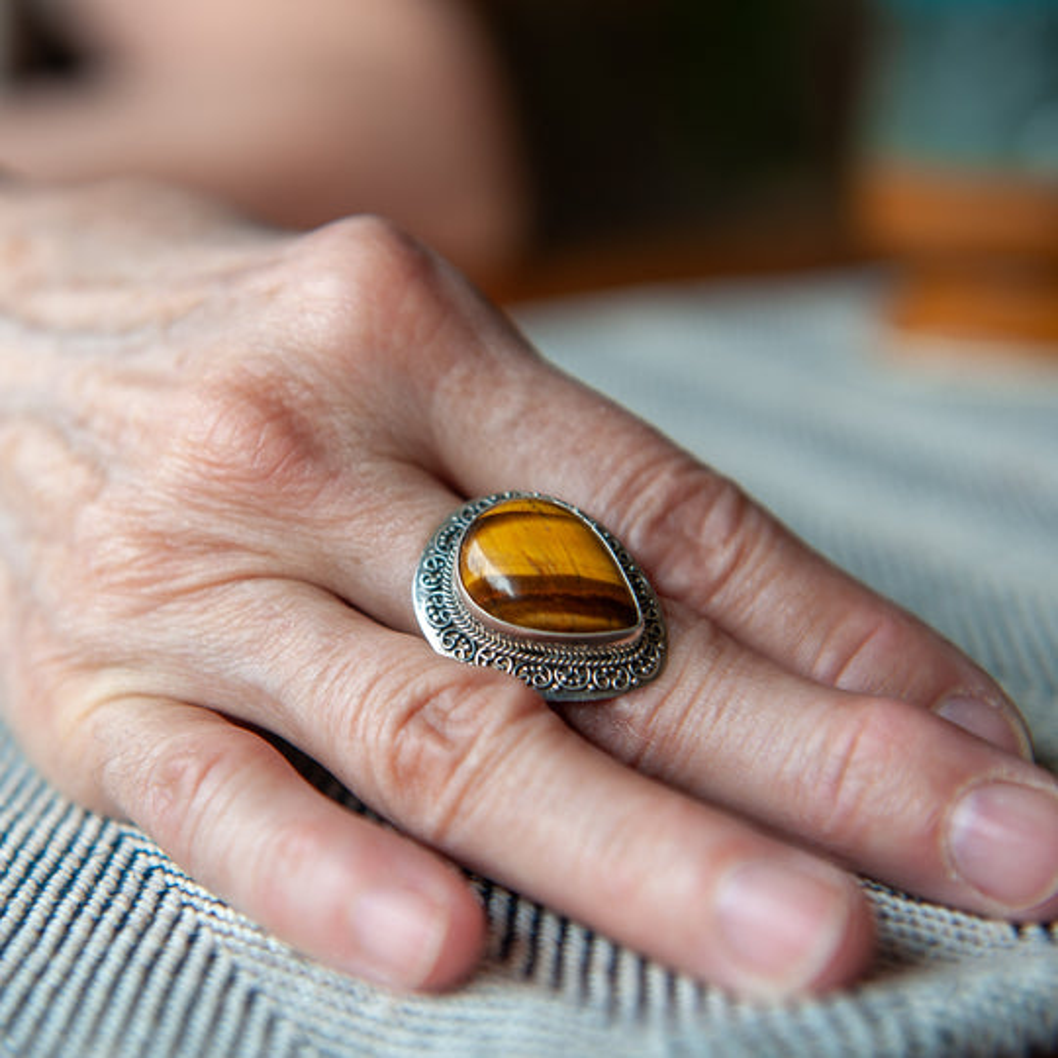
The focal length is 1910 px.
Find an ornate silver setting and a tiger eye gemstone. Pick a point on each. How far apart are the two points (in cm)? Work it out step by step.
Ornate silver setting: pixel (528, 649), depth ≈ 19.6 cm
Tiger eye gemstone: pixel (545, 571), depth ≈ 19.7 cm
Offset across the image ≈ 0.8 cm
Depth offset = 19.7 - 19.6 = 0.1 cm
Total distance = √(offset across the image² + depth offset²) = √(0.8² + 0.1²) = 0.8 cm
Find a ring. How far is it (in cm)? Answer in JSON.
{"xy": [539, 598], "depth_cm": 19.5}
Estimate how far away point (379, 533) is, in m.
0.21
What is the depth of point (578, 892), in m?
0.18
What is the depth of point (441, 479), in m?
0.23
